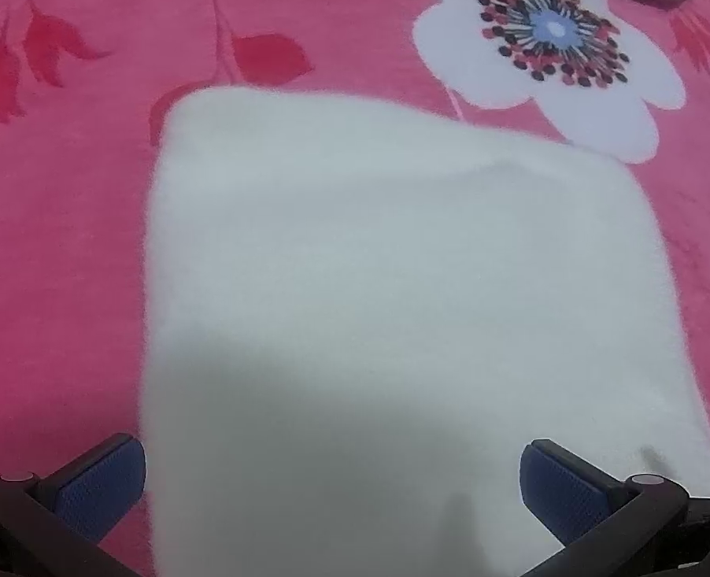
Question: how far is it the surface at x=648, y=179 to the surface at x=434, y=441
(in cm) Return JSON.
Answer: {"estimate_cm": 27}

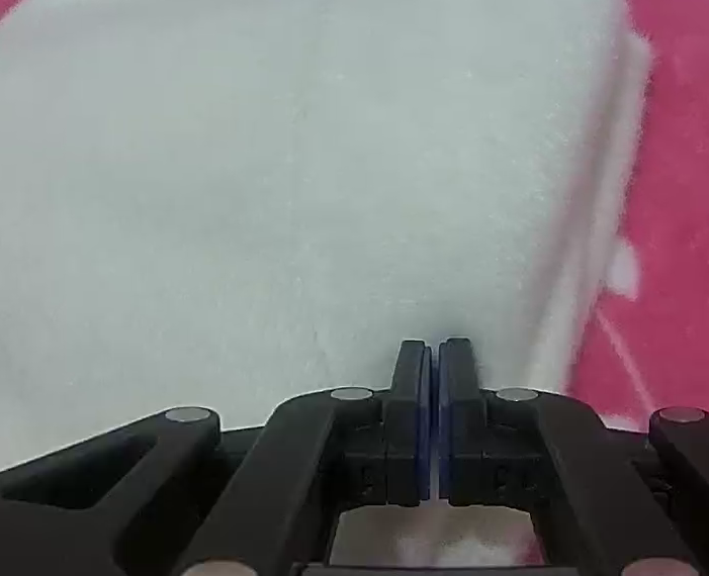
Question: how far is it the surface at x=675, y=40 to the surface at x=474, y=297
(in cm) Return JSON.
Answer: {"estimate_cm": 13}

